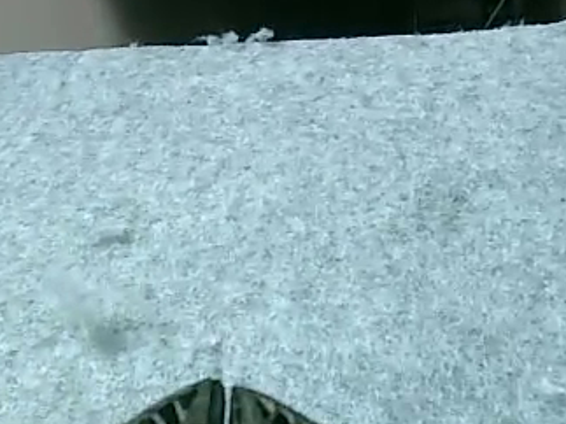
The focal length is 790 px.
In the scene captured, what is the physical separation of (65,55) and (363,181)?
19.8 centimetres

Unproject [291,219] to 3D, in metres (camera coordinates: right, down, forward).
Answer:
(0.003, 0.003, 0.302)

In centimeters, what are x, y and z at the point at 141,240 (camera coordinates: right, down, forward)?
(-5.5, 1.1, 30.6)

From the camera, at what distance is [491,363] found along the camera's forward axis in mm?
237

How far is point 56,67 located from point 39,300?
0.557 ft

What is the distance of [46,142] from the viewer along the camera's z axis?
0.37 meters

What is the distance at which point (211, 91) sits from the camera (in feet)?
1.24

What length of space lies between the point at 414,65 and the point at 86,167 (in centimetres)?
15.7

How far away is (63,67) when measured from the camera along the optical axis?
0.42m

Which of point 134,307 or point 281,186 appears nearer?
point 134,307

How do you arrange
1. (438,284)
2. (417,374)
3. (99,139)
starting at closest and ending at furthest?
(417,374), (438,284), (99,139)

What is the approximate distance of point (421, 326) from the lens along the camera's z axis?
253mm

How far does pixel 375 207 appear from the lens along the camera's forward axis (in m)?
0.30

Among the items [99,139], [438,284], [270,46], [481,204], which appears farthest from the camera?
[270,46]

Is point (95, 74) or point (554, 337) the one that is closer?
point (554, 337)

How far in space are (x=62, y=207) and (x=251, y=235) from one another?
8.6cm

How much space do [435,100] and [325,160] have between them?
60mm

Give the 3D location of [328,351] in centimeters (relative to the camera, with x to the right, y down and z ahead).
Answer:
(1.5, 4.5, 25.2)

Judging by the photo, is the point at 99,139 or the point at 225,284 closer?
the point at 225,284

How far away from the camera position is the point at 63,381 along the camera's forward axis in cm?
25.9

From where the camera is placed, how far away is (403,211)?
0.30m

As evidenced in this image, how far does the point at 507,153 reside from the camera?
12.29 inches

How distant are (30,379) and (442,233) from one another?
151mm
